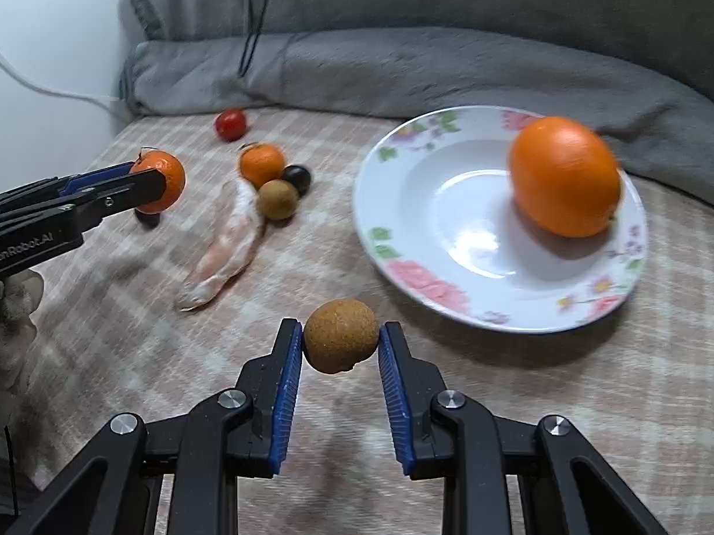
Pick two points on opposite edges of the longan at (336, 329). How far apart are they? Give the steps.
True span ≈ 2.4 cm
Endpoints: (321, 305), (356, 363)
Span in the image = √((356 − 321)² + (363 − 305)²) = 68 px
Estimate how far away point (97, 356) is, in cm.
19.9
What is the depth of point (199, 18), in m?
0.369
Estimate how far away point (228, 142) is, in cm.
33.6
